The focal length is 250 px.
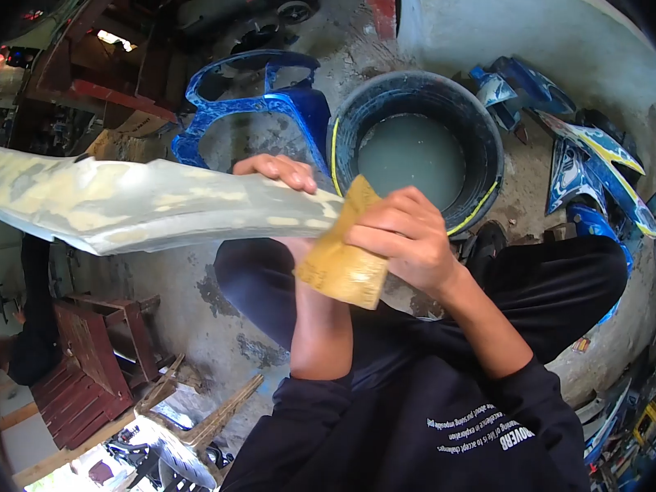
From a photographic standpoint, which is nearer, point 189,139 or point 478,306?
point 478,306

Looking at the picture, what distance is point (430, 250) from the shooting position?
201mm

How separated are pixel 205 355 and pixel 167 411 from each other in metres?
0.742

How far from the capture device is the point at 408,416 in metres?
0.238

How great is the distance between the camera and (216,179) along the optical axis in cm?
16.5

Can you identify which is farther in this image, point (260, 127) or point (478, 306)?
point (260, 127)

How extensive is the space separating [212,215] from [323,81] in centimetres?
73.3

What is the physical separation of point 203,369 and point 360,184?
3.501ft

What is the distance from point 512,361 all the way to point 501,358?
0.024 meters

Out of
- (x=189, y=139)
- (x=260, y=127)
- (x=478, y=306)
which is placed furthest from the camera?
(x=260, y=127)

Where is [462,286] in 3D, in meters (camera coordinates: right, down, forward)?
(0.148, 0.043, 0.246)

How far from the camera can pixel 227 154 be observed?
785 millimetres

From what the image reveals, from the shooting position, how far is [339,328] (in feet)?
0.931

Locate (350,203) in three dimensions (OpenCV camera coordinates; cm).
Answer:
(2.2, -4.2, 24.7)

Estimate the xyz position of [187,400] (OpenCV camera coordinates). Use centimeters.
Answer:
(-74.8, 81.5, 100.1)

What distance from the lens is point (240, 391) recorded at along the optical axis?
75.2 centimetres

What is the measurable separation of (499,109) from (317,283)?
0.720 metres

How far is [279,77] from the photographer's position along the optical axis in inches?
27.56

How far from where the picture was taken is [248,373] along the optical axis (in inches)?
33.65

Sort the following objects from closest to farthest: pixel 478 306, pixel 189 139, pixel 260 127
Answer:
pixel 478 306 < pixel 189 139 < pixel 260 127

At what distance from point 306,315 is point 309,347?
0.050 meters

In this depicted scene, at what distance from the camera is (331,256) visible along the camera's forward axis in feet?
0.720
